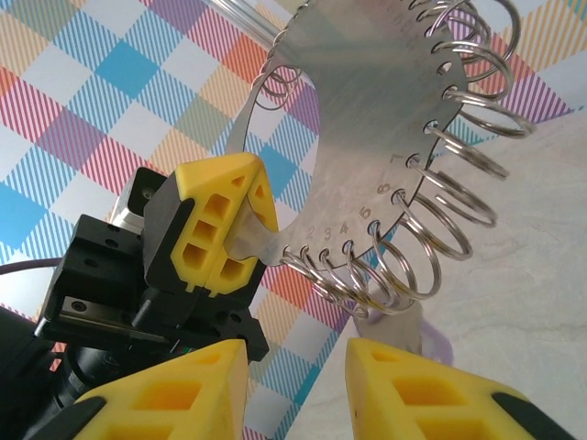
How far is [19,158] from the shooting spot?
0.647 m

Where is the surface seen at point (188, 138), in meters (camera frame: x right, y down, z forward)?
(-0.206, -0.169, 0.736)

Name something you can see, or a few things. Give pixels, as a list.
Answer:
- key (394,317)

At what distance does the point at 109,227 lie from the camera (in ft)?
0.624

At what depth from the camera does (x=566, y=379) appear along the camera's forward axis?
0.345 meters

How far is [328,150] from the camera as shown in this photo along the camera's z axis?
12.3cm

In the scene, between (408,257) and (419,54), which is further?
(408,257)

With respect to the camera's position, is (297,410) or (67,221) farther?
(297,410)

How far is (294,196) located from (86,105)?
0.448 meters

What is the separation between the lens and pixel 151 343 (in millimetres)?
159

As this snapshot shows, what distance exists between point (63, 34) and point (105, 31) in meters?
0.074

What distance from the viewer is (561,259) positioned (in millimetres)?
420

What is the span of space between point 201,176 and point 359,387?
0.351 feet

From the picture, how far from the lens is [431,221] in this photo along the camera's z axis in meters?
0.691

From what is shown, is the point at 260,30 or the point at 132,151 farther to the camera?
the point at 260,30

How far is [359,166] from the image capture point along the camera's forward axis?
10.6 cm

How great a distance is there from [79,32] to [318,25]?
28.01 inches

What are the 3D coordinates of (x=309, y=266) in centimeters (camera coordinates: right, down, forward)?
(0.6, 1.3, 10.8)
